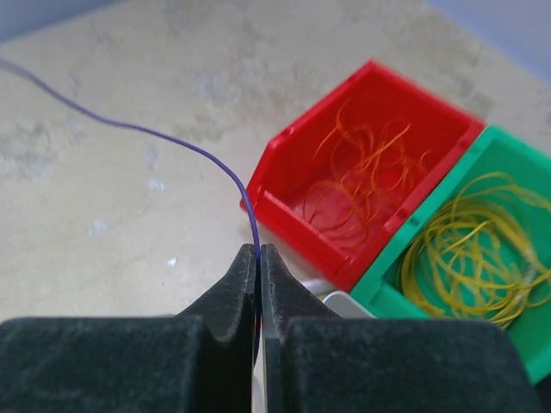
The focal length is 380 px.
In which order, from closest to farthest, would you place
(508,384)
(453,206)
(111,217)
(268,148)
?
1. (508,384)
2. (268,148)
3. (453,206)
4. (111,217)

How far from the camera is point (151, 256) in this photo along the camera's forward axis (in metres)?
0.336

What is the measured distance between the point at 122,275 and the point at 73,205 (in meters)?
0.097

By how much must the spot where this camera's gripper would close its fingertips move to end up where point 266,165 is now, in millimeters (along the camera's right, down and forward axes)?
(-1, -51, 160)

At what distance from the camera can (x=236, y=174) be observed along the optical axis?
382mm

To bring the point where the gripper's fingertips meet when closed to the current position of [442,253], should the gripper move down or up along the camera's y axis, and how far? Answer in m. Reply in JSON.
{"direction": "down", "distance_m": 0.022}

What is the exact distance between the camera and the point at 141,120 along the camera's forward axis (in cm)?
41.9

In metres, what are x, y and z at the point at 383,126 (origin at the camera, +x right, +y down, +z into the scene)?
(0.106, -0.080, 0.376)

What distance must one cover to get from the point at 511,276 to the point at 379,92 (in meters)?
0.200

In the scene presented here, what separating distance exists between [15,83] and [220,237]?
341 mm

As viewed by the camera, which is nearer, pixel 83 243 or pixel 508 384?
pixel 508 384

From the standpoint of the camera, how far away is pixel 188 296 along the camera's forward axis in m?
0.318

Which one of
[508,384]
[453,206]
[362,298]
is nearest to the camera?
[508,384]

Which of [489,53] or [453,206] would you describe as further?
[489,53]

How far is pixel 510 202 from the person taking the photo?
0.332 m

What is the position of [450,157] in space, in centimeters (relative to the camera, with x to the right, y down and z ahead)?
(13.7, -3.8, 29.9)

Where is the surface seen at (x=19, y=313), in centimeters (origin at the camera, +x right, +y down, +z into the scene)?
(-22.0, 9.2, 30.8)

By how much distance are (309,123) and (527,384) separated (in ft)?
0.982

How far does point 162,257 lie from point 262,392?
0.294 meters

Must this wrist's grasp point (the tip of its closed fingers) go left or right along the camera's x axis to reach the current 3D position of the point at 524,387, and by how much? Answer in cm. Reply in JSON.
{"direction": "right", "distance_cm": 2.8}

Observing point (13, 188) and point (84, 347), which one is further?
point (13, 188)

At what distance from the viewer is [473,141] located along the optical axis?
308 mm

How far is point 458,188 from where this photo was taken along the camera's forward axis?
33.0 cm

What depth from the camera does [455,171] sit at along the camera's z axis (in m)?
0.290

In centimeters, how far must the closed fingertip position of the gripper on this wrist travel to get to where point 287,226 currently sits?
16.4

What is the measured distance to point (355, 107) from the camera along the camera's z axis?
36.1 cm

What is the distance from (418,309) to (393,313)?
1.8 centimetres
